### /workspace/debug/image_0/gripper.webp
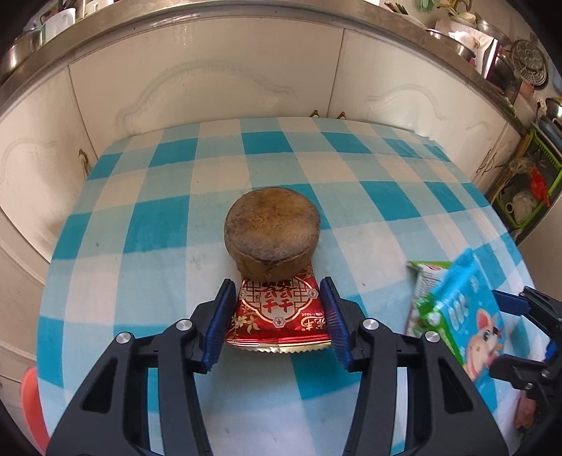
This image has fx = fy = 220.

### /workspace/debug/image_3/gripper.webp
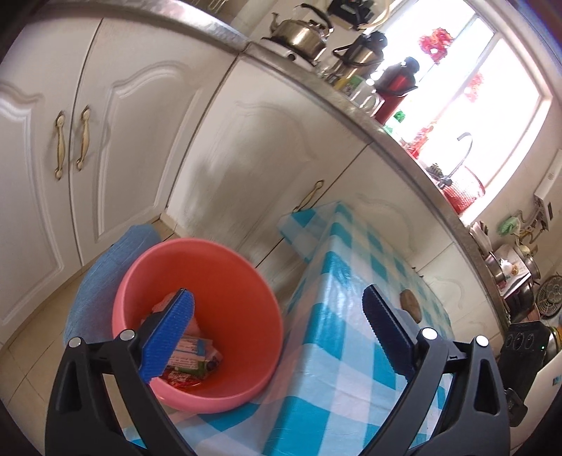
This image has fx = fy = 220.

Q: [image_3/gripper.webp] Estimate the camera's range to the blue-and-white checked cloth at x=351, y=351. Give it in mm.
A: 199
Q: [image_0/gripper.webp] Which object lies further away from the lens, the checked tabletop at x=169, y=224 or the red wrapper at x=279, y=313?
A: checked tabletop
